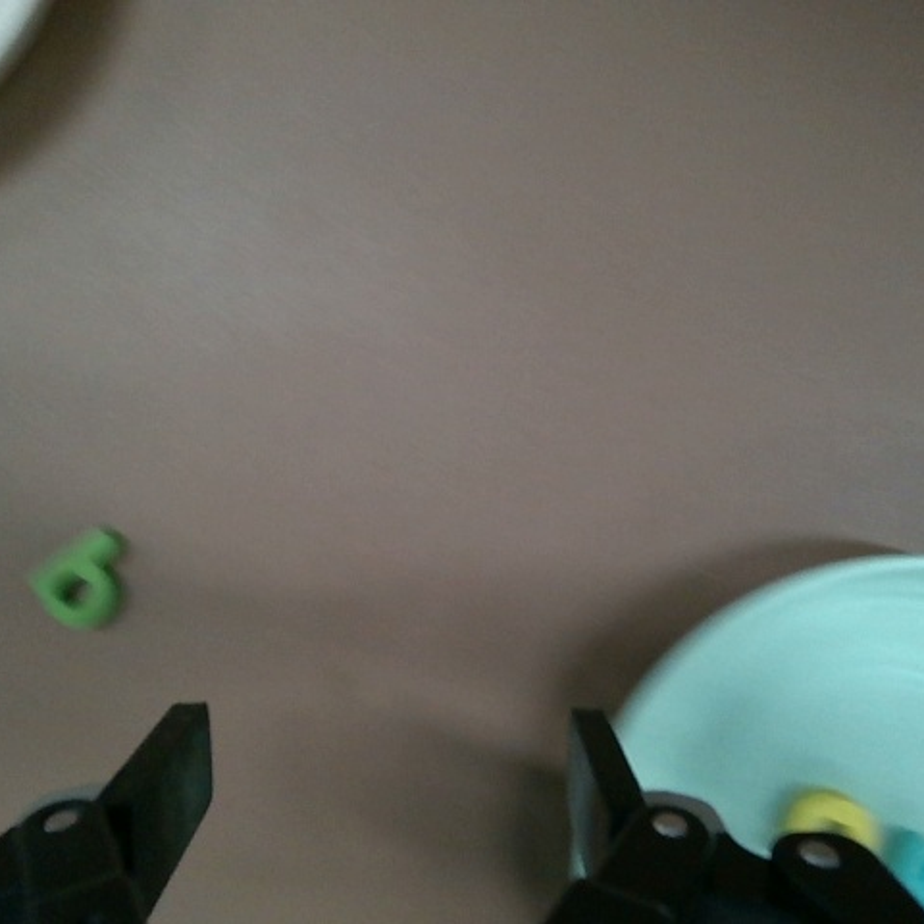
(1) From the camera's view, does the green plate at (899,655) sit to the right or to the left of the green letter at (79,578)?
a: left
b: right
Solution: b
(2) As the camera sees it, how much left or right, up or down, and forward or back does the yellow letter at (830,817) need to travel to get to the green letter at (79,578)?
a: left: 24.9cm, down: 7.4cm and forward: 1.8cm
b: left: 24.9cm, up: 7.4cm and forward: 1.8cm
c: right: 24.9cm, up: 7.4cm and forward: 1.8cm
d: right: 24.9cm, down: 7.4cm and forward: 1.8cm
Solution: b
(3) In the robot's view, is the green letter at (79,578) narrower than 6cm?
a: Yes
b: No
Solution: a
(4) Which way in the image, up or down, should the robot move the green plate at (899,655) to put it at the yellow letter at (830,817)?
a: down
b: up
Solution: a
